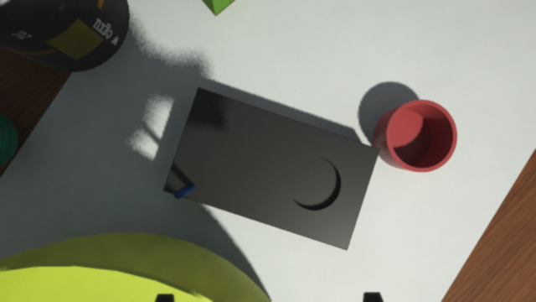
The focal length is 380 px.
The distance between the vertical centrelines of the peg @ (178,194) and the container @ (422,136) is 146mm.
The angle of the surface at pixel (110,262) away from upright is 1°.
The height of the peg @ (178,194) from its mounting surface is 44mm.
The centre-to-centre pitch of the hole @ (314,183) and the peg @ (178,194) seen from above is 75mm.
